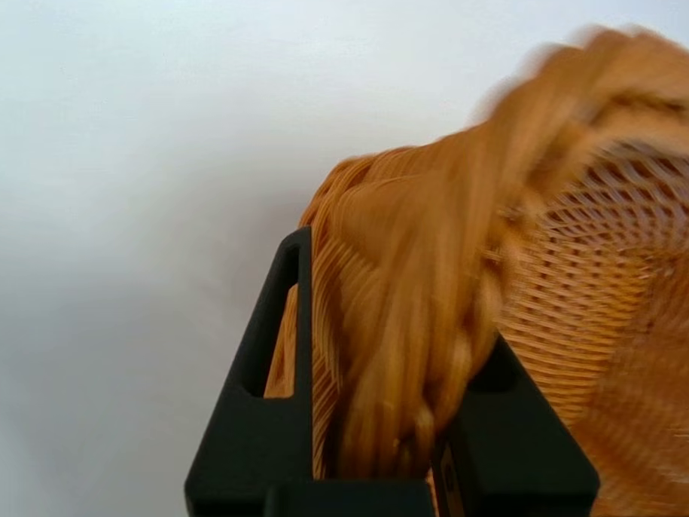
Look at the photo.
What's the distance between the surface at [114, 114] and the surface at [254, 50]?
Options: 34 millimeters | 68 millimeters | 135 millimeters | 17 millimeters
68 millimeters
What is the true 3D distance from the surface at [62, 260] to the surface at [1, 256]?
Options: 20 millimeters | 124 millimeters | 37 millimeters | 68 millimeters
20 millimeters
How far is the surface at [217, 133] to the surface at [35, 322]?
Options: 71 millimeters | 47 millimeters | 106 millimeters
106 millimeters
Which would the camera see as farther away: the surface at [62, 260] or the surface at [254, 50]?
Options: the surface at [254, 50] | the surface at [62, 260]
the surface at [254, 50]
Quick one: depth of the surface at [291, 203]?
Options: 126 millimeters | 228 millimeters
228 millimeters
Given the surface at [217, 133] and the surface at [1, 256], return the one closer to the camera.
Options: the surface at [217, 133] | the surface at [1, 256]
the surface at [1, 256]
what is distance of the surface at [114, 114] to the camera
Options: 192 millimeters | 281 millimeters
192 millimeters
distance camera the surface at [35, 322]
Options: 717 millimeters | 181 millimeters | 361 millimeters | 1425 millimeters
181 millimeters
